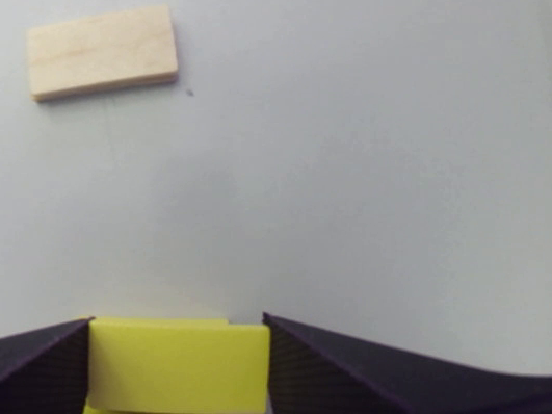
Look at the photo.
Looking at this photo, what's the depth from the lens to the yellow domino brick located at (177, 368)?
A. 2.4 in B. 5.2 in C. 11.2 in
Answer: B
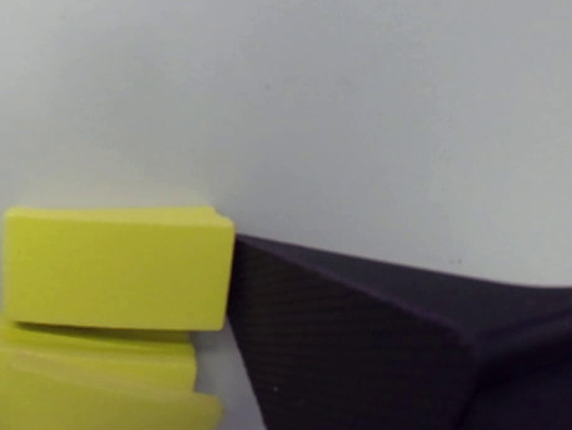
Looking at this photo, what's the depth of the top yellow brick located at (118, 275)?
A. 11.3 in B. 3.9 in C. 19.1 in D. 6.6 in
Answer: B
